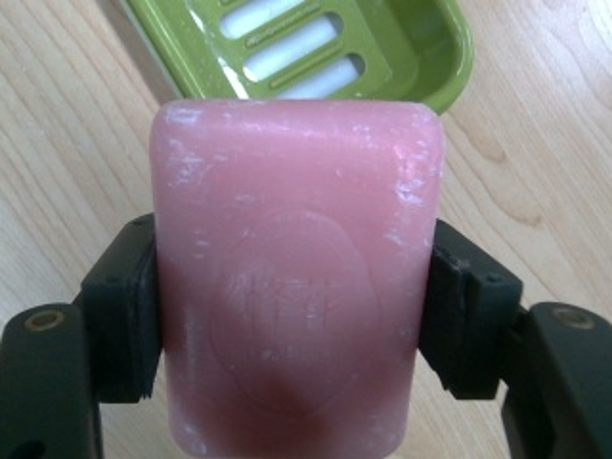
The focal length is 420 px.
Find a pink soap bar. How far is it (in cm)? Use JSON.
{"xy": [297, 180], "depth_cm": 6.9}
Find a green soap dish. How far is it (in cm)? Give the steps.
Pixel: (236, 48)
Endpoints: (155, 56), (471, 56)
Apparent size = 471 - 155 = 316 px
Physical size ≈ 9.5 cm
Depth = focal length · physical size / apparent size = 420 · 9.5 / 316 = 12.6 cm
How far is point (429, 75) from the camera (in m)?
0.134
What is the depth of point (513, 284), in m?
0.071
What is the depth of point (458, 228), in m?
0.175
